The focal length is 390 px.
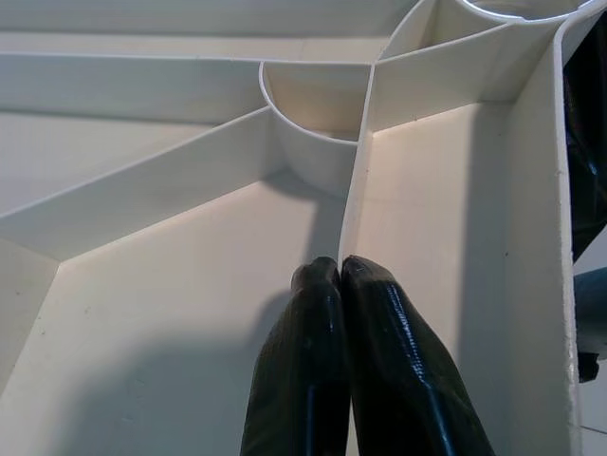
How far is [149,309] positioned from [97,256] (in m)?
0.038

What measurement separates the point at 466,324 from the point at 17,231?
0.157m

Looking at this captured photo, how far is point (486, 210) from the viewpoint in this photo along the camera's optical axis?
0.128m

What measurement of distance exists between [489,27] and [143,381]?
17.4cm

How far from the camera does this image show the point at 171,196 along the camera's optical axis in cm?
14.8

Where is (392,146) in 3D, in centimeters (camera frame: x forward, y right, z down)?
(14.5, 3.1, -2.9)

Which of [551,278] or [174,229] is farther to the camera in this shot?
[174,229]

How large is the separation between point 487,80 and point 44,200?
0.163 meters

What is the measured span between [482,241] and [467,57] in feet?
0.199

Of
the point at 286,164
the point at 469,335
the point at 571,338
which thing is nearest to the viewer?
the point at 571,338

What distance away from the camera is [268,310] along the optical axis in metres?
0.132

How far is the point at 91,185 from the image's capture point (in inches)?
7.37

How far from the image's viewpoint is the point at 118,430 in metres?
0.131

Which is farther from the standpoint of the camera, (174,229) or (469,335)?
(174,229)

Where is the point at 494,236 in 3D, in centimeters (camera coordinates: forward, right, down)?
(12.3, 5.8, 0.3)

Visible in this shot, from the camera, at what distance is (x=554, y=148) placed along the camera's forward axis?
0.335 feet

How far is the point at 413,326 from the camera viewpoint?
6.7cm

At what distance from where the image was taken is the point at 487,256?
120 millimetres

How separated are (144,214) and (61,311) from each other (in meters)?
0.050

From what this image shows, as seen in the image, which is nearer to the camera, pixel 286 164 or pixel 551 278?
pixel 551 278

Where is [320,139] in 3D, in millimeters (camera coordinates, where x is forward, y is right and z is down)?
(127, 3, -28)

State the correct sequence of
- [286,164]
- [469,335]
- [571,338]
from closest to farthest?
[571,338]
[469,335]
[286,164]

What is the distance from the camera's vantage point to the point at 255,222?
147 millimetres
